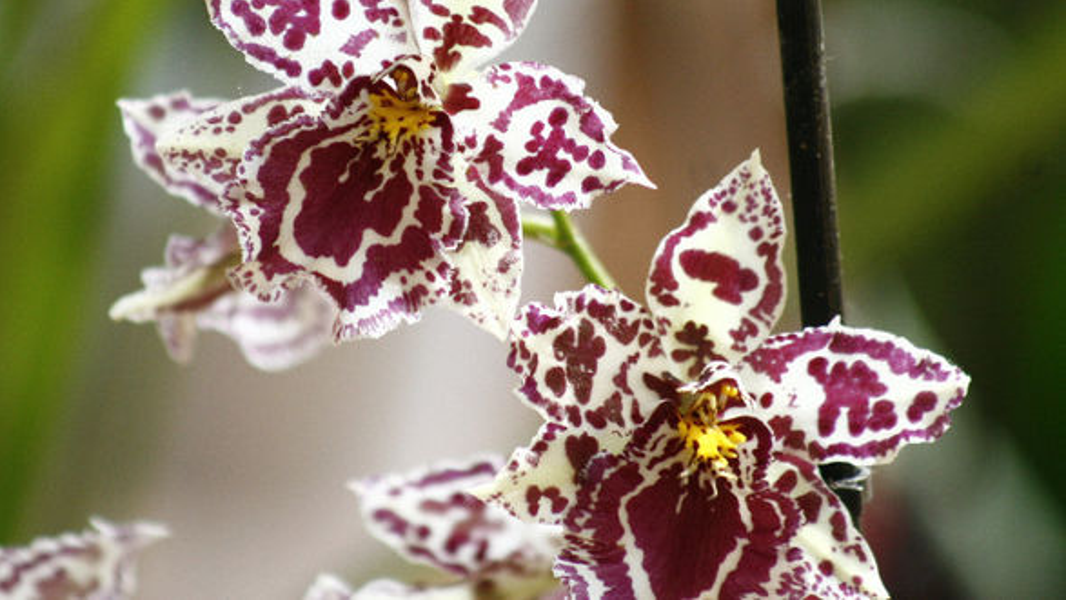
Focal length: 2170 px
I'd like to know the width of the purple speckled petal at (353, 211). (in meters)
About 0.031m.

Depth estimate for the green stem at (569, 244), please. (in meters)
About 0.300m.

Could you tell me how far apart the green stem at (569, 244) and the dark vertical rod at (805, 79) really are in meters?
About 0.048m.

